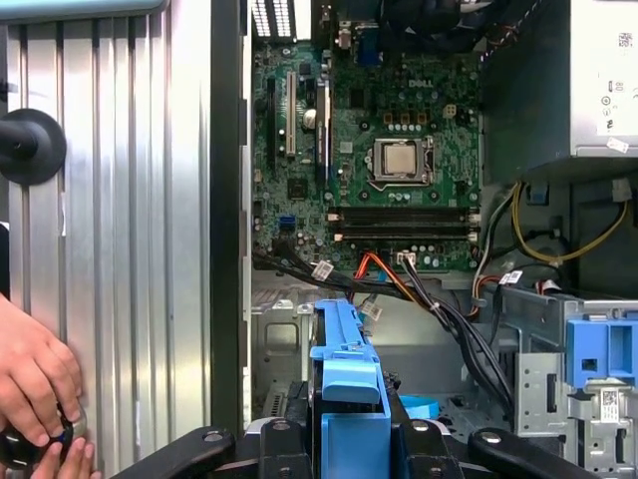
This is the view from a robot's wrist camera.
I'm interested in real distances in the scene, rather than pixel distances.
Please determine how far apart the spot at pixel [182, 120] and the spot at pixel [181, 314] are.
Approx. 21.5 cm.
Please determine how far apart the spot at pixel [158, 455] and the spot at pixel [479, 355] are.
Approx. 31.8 cm.
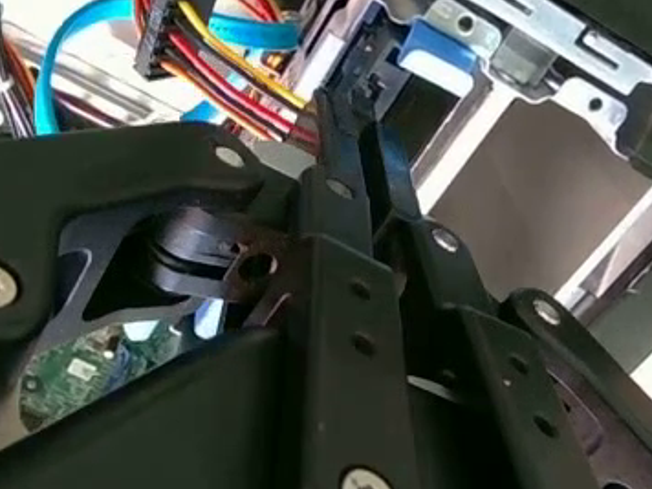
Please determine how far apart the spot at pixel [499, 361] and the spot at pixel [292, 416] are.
Approx. 3.2 cm.
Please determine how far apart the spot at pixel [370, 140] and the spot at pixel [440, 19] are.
Approx. 3.2 cm.
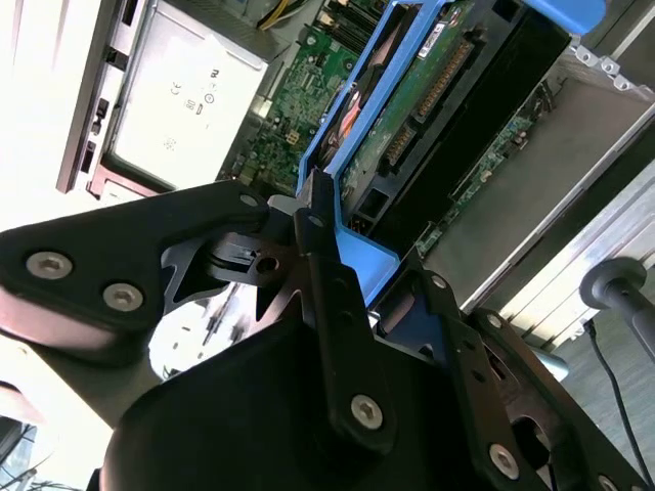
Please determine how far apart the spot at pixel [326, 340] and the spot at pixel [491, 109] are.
Approx. 8.6 cm.
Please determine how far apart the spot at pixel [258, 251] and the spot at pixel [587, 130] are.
Approx. 33.4 cm.
